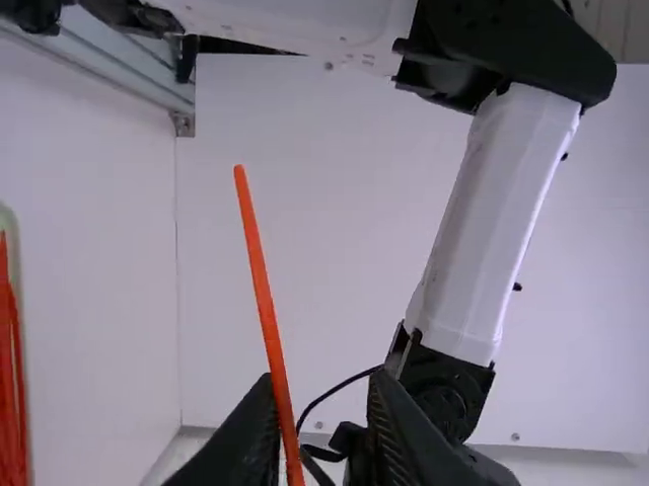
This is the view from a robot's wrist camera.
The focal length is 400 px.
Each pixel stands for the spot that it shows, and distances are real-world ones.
[INFO] line length point (120, 229) to point (577, 309): 853 mm
[INFO] point (582, 147) distance from point (462, 172): 634 mm
[INFO] farther from lens, point (130, 72) or point (582, 147): point (582, 147)
